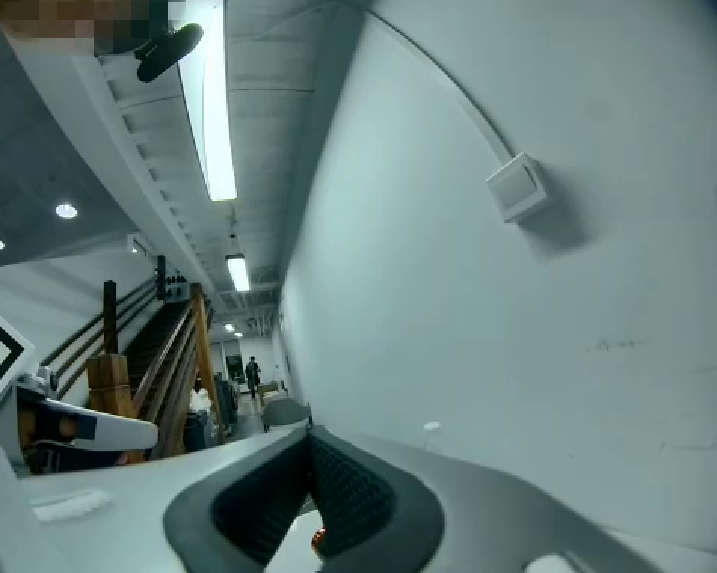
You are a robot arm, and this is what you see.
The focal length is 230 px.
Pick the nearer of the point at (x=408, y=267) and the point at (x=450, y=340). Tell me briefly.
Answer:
Going with the point at (x=450, y=340).
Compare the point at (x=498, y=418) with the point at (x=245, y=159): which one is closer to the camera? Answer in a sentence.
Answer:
I'd say the point at (x=498, y=418).
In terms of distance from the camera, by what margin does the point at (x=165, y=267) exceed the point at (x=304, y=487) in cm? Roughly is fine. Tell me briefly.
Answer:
Around 444 cm, I think.
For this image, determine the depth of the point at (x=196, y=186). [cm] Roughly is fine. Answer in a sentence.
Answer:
The point at (x=196, y=186) sits about 151 cm away.
